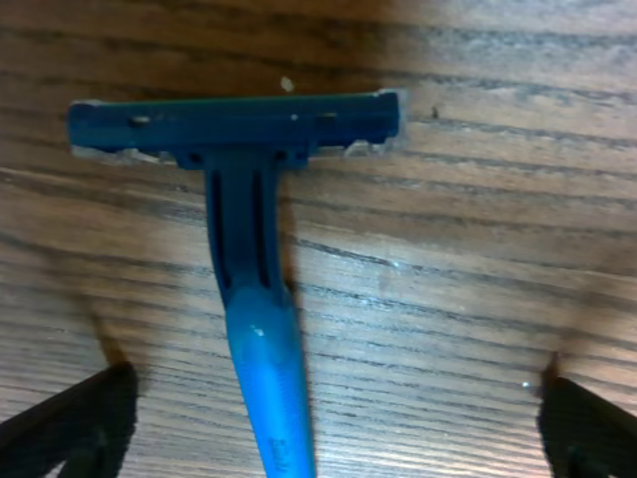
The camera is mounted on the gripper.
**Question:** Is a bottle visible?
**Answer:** Nope

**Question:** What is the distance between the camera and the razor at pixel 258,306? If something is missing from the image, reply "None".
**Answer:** 62mm

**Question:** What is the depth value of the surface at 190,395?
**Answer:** 100mm

